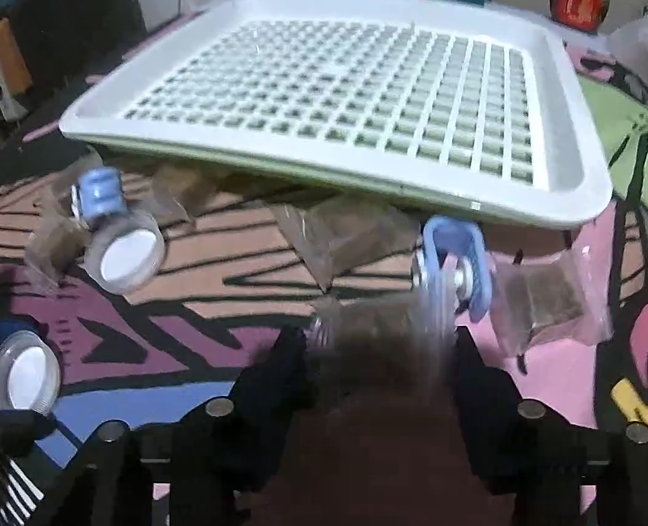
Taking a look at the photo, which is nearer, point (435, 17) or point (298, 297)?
point (298, 297)

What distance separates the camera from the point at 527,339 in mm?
114

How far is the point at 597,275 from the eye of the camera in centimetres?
13.5

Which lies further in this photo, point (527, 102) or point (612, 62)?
point (612, 62)

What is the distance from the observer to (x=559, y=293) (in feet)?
0.382

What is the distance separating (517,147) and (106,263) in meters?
0.216

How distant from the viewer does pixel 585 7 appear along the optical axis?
30.6 cm

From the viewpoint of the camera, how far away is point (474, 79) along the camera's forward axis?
222mm

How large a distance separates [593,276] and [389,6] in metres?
0.288

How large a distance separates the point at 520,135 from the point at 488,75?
0.244ft

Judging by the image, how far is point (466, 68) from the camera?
23.0 cm

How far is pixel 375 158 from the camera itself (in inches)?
5.30

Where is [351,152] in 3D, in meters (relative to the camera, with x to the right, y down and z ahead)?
(0.010, -0.041, 0.138)

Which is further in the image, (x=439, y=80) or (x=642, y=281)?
(x=439, y=80)

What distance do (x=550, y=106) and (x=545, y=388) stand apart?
0.168 metres

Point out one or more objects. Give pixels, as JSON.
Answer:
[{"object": "blue clip", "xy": [456, 268]}]

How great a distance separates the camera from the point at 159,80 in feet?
0.850

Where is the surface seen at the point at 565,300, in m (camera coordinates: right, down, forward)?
(0.085, 0.015, 0.115)
